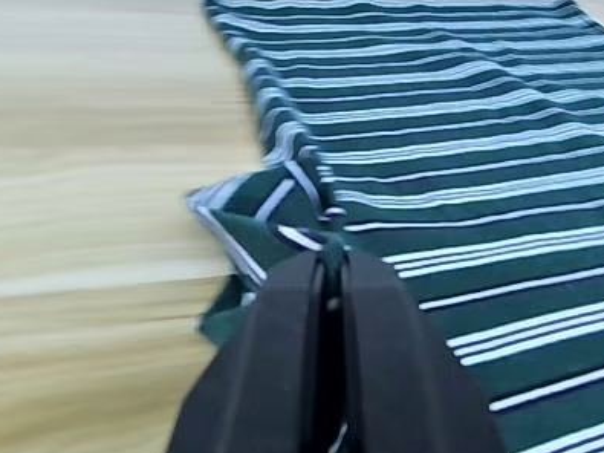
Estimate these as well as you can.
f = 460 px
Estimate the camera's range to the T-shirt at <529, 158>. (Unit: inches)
I'd estimate 8.9 inches.

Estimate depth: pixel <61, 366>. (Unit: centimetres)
Approximately 14.0 centimetres.

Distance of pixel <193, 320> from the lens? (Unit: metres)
That's 0.153 metres.

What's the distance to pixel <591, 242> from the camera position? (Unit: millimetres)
I'd say 183 millimetres.

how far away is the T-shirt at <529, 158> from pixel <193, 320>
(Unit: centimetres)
roughly 17.5 centimetres

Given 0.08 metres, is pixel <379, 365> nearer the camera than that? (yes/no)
Yes

